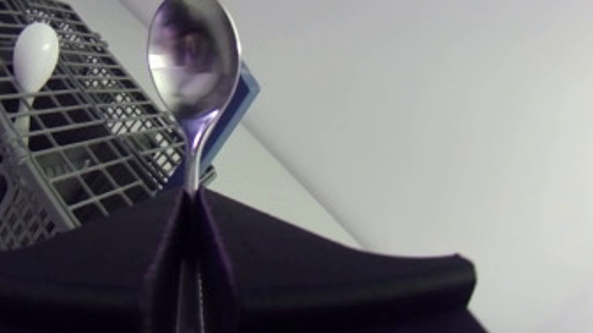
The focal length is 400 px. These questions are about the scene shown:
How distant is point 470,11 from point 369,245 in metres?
0.475

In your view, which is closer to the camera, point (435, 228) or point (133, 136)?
point (133, 136)

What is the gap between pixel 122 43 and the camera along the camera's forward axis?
0.625m

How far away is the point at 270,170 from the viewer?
0.715 m

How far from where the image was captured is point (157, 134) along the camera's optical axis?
272mm

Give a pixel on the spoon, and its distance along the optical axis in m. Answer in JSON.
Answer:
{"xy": [189, 51], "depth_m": 0.104}

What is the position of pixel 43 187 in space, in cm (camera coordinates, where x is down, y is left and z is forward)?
(1.4, 11.7, 16.2)

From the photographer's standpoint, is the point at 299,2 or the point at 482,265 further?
the point at 482,265

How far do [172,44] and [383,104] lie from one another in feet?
2.123

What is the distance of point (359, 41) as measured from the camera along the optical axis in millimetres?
696

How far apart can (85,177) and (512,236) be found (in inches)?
30.74

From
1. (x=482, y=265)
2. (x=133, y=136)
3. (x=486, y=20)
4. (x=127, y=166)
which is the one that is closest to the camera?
(x=127, y=166)

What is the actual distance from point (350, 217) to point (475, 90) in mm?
333

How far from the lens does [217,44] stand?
0.343 ft

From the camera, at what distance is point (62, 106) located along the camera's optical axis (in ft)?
0.702

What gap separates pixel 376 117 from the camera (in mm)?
725

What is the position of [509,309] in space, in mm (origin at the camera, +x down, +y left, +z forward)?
(326, -481, 757)

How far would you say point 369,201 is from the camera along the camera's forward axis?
2.513 ft
